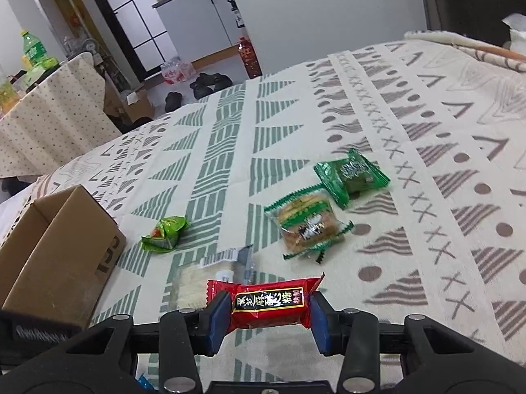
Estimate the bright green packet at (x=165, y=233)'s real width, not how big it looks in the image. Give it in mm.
33 mm

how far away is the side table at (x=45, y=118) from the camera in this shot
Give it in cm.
73.0 cm

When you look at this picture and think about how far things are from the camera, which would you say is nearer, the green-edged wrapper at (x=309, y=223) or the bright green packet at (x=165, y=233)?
the green-edged wrapper

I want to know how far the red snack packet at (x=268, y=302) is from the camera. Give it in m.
0.134 m

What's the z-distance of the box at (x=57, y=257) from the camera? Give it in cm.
24.9 cm

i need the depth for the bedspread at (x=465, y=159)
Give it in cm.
25.0 cm

